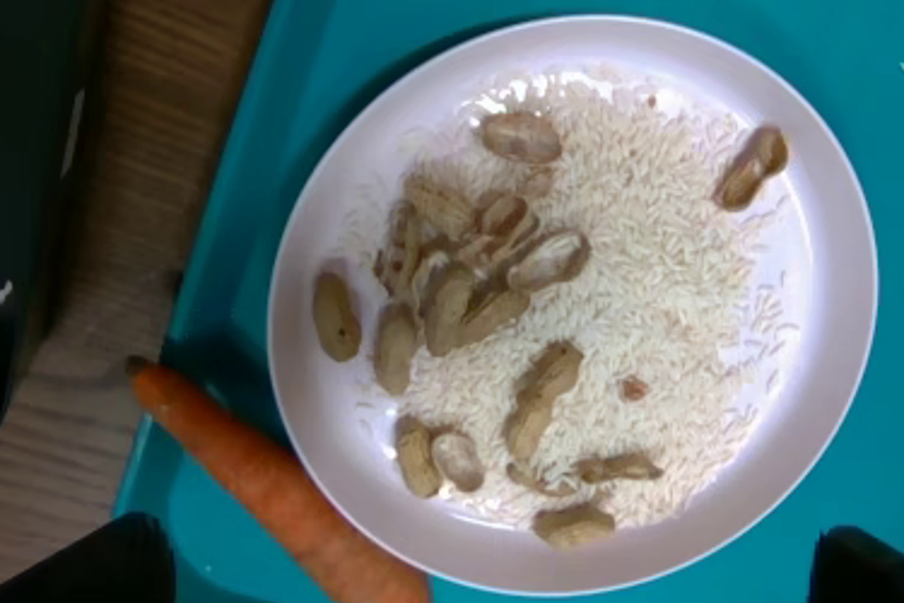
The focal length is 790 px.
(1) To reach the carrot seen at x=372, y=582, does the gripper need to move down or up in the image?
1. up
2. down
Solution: 2
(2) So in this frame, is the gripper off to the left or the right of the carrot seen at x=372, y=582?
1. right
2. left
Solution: 1
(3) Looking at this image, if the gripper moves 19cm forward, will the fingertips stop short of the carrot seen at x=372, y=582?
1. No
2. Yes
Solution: 1
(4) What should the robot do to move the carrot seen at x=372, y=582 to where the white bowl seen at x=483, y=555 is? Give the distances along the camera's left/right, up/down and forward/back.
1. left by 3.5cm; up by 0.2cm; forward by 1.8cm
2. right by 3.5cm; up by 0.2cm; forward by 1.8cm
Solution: 2
